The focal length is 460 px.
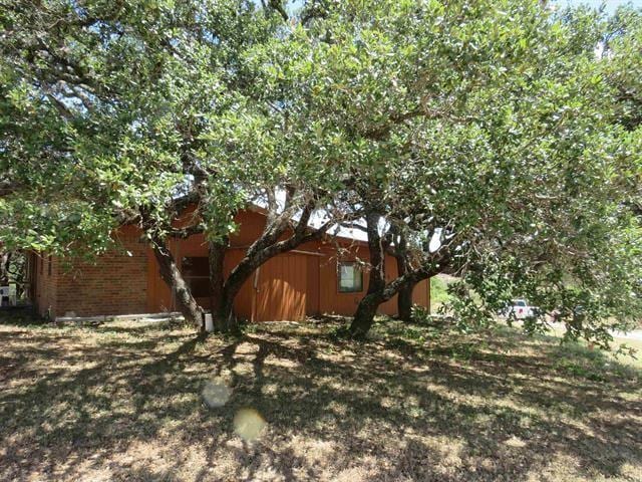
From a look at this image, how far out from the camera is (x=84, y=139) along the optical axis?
5281 millimetres

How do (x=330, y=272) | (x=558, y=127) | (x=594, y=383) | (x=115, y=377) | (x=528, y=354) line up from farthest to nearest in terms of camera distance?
(x=330, y=272), (x=528, y=354), (x=594, y=383), (x=115, y=377), (x=558, y=127)

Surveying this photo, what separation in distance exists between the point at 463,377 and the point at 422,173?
4832mm

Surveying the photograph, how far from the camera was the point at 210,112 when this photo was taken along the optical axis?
19.2 feet

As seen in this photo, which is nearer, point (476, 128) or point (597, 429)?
point (476, 128)

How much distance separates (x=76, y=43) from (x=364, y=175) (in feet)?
19.5

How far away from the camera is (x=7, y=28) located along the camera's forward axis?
22.9 ft

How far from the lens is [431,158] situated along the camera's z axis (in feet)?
15.7

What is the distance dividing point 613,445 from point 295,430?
12.0 ft

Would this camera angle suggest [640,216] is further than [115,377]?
No

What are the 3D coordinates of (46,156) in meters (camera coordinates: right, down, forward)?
(-3.39, -1.05, 5.71)

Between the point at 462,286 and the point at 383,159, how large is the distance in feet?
5.77

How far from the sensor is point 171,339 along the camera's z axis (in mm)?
9906

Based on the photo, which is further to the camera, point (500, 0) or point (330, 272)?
point (330, 272)

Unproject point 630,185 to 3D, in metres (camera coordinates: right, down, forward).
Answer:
(3.02, -0.54, 4.51)

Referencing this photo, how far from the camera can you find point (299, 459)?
457 cm

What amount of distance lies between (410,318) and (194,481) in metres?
12.7

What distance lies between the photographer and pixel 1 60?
6301 millimetres

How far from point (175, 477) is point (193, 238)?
10481 millimetres

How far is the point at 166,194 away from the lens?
480cm

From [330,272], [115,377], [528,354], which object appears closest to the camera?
[115,377]

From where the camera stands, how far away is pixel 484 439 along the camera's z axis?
525 cm

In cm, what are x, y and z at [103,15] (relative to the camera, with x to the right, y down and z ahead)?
(-327, -339, 696)
